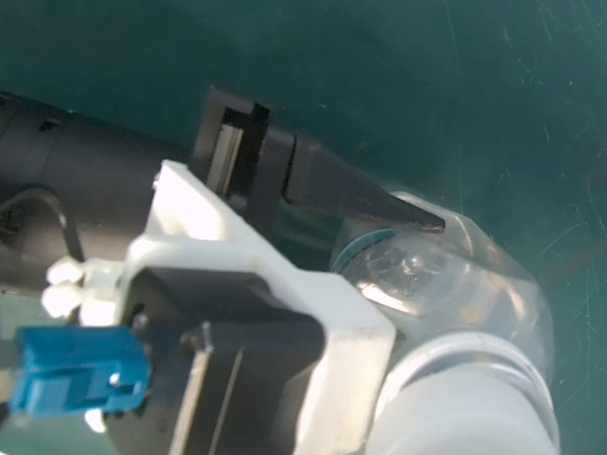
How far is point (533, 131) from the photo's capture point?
0.237 metres

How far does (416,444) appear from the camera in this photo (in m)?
0.083

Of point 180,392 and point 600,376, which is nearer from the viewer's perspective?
point 180,392

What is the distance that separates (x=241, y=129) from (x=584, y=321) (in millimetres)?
209

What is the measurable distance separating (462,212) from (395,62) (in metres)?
0.079

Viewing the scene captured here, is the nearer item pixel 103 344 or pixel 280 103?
pixel 103 344

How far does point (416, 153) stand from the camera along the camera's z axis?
0.245 metres

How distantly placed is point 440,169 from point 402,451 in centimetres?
18.3

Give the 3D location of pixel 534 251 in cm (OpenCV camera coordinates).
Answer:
(12.7, 1.2, 24.4)

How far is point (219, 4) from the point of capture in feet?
0.813

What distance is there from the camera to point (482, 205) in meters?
0.245

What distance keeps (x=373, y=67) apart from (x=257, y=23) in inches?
2.23

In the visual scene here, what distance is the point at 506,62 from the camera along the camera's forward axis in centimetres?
23.5

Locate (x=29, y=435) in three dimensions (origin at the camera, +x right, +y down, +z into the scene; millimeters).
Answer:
(-127, 96, 284)

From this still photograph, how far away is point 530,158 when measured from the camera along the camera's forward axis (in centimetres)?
23.9

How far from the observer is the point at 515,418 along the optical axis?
0.081 metres

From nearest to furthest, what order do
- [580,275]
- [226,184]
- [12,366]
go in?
[12,366]
[226,184]
[580,275]

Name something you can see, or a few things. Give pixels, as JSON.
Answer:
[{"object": "neck ring", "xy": [470, 356]}]
